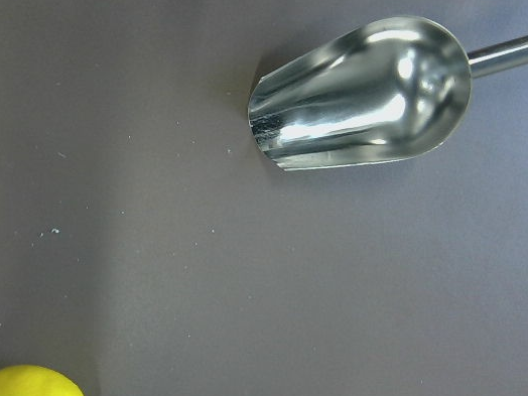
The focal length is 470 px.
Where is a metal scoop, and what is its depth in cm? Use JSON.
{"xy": [380, 95], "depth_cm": 32.7}
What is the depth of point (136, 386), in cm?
37.0
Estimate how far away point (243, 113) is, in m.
0.35
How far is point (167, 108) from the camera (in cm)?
34.6
